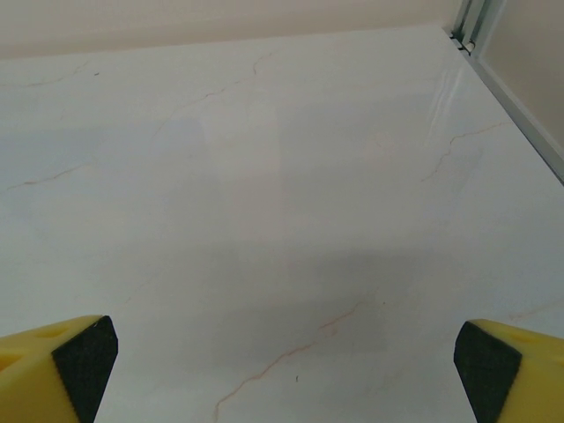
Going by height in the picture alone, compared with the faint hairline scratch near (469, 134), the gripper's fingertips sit lower.
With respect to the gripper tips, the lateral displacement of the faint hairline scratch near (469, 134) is 17.0 cm to the right.
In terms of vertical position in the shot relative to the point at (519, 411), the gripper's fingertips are further up.
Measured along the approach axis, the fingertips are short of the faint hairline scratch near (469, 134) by 24.8 cm.
